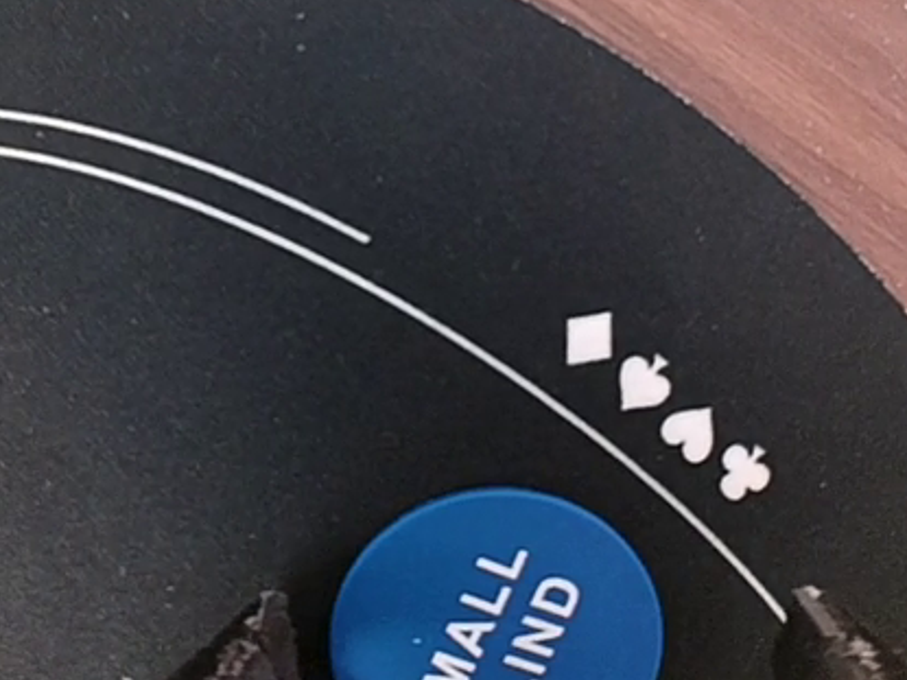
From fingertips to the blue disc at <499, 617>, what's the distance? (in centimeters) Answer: Approximately 0.7 cm.
